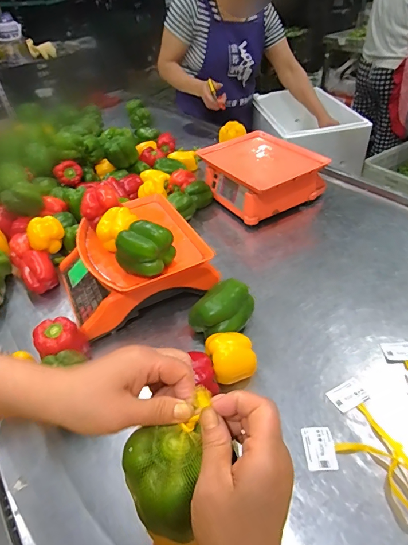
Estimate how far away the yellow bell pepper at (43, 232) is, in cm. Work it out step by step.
Opposite edges: (48, 215), (48, 253)
Actual span: about 9.1 cm
Span in the image = 253 - 215 = 38 px
Focal length: about 360 px
Depth = focal length * actual span / span in the image = 360 * 9.1 / 38 = 86.2 cm
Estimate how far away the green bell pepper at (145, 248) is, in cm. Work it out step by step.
Opposite edges: (115, 251), (176, 250)
Actual span: about 10.8 cm
Span in the image = sqrt((176 - 115)^2 + (251 - 250)^2) = 61 px
Depth = focal length * actual span / span in the image = 360 * 10.8 / 61 = 63.7 cm
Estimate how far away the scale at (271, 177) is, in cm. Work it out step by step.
Opposite edges: (214, 199), (329, 158)
Actual span: about 34.7 cm
Span in the image = sqrt((329 - 214)^2 + (199 - 158)^2) = 122 px
Depth = focal length * actual span / span in the image = 360 * 34.7 / 122 = 102.4 cm
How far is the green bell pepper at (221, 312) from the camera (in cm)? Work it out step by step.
Opposite edges: (191, 308), (254, 307)
Actual span: about 11.8 cm
Span in the image = sqrt((254 - 191)^2 + (308 - 307)^2) = 63 px
Depth = focal length * actual span / span in the image = 360 * 11.8 / 63 = 67.4 cm
